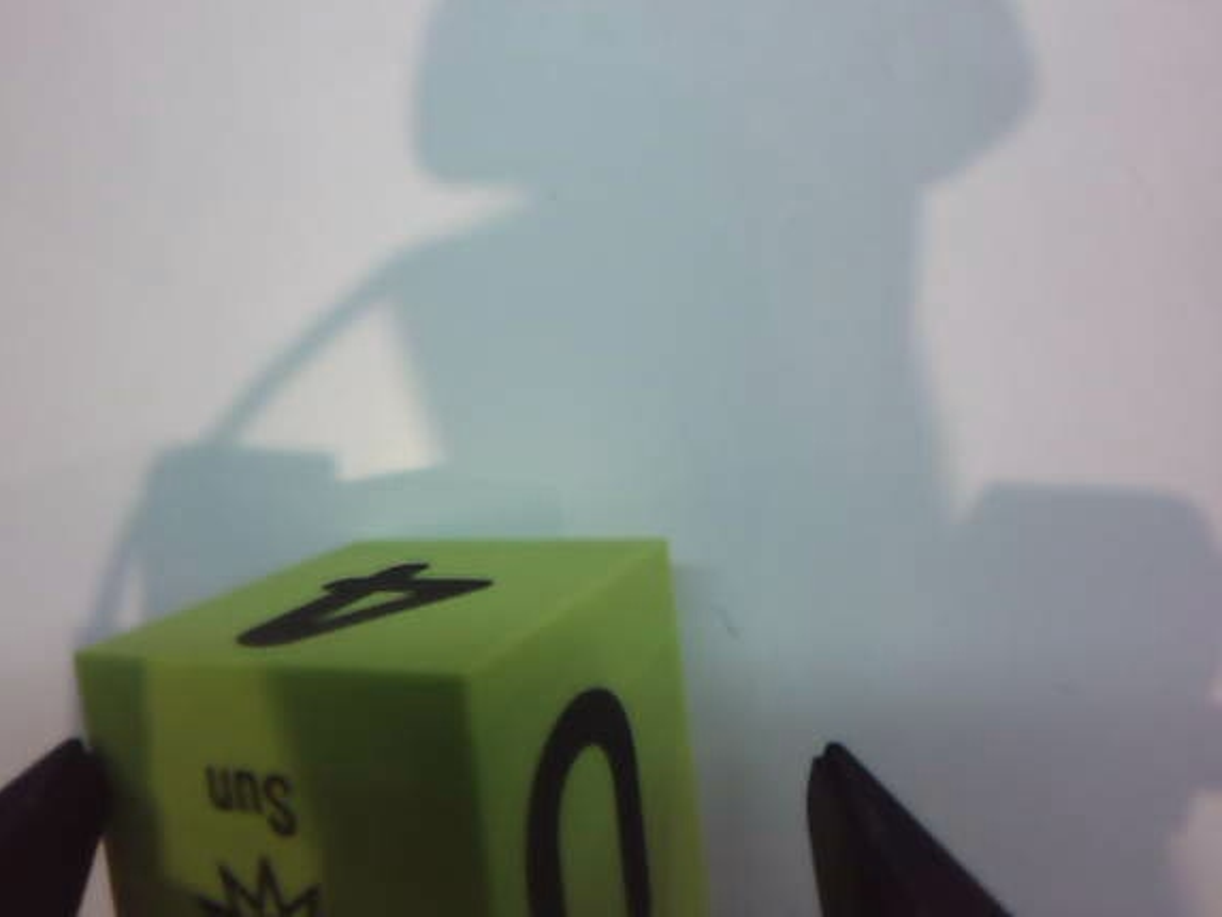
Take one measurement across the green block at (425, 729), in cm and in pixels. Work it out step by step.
Physical size: about 7.8 cm
Edges: (89, 733), (686, 727)
Size in the image = sqrt((686 - 89)^2 + (733 - 727)^2) = 597 px
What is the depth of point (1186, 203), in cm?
13.0
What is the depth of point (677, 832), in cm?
13.3
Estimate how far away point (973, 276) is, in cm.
13.4
